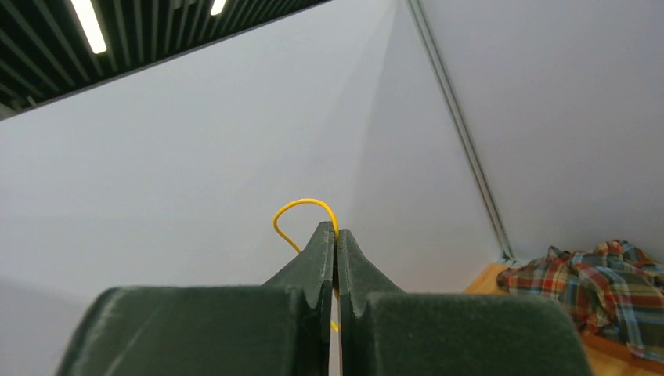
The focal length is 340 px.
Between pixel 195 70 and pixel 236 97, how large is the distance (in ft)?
0.311

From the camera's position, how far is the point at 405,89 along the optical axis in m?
0.950

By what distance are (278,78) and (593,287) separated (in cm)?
79.8

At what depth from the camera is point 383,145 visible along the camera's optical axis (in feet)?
3.007

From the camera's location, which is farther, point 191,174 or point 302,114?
point 302,114

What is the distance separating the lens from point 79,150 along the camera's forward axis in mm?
596

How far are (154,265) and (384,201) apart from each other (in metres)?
0.567

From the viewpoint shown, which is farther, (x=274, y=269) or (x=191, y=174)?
(x=274, y=269)

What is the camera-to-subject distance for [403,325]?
0.107 ft

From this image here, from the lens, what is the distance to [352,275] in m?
0.091

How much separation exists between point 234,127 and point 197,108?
8.1 centimetres

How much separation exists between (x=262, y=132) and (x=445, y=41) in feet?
1.937

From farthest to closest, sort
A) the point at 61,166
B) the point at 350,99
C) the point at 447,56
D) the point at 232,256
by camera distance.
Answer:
the point at 447,56 → the point at 350,99 → the point at 232,256 → the point at 61,166

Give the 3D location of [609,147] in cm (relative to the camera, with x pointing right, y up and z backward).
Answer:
(62.1, 10.0, -76.4)

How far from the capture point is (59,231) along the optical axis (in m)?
0.584

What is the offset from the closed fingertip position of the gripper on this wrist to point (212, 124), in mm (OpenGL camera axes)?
(-261, 158, -555)

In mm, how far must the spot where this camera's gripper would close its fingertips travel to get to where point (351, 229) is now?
732

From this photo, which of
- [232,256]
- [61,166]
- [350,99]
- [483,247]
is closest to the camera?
[61,166]

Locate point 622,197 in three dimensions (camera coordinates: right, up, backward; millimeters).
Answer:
(678, -15, -797)

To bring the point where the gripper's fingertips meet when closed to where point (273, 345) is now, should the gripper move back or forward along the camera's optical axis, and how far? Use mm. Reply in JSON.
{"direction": "back", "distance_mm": 117}

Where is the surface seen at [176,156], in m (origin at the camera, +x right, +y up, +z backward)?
(-0.323, 0.070, -0.672)

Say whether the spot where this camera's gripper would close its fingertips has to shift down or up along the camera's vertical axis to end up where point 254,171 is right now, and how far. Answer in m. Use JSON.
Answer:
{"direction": "up", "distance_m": 0.064}

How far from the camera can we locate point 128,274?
2.087ft

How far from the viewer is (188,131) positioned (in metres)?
0.682

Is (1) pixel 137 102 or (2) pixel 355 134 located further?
(2) pixel 355 134

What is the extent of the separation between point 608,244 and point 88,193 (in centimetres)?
108.6

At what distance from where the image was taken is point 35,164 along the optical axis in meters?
0.567
